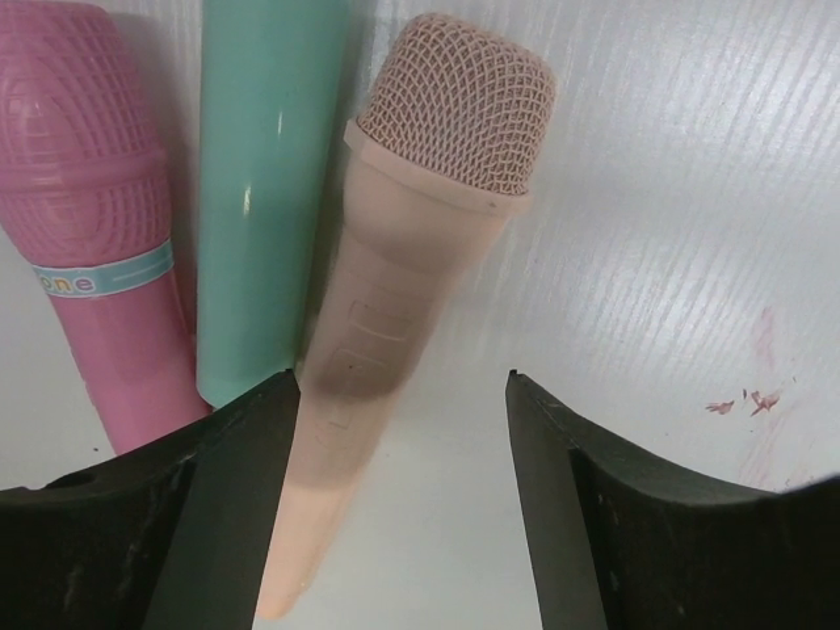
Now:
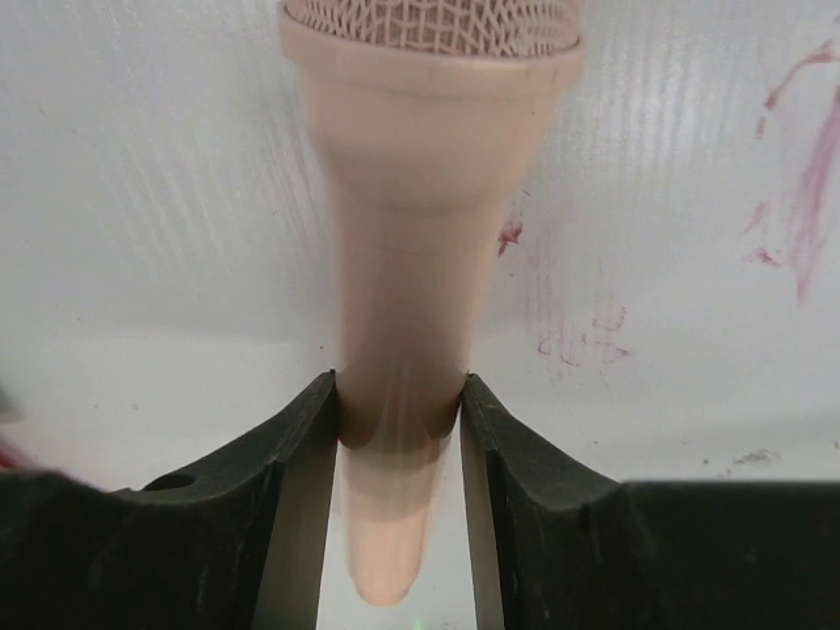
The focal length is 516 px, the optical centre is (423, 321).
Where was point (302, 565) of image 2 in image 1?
on the gripper
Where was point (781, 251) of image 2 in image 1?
out of view
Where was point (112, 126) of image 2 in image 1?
[557, 252]
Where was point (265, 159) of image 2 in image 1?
[643, 305]
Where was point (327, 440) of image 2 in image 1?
on the gripper
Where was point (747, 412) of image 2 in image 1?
out of view
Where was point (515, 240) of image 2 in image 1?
[767, 408]
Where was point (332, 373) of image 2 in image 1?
on the gripper
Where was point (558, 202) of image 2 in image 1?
[810, 391]
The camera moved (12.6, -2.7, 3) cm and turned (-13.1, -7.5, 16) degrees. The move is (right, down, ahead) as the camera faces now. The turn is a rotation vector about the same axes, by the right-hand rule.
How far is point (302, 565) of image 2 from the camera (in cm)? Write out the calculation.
Same point in image 1: it moves with the camera, so can't triangulate
Depth ≈ 9.7 cm
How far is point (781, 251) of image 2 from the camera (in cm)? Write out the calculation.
Same point in image 1: out of view, so can't triangulate
Depth ≈ 14.2 cm
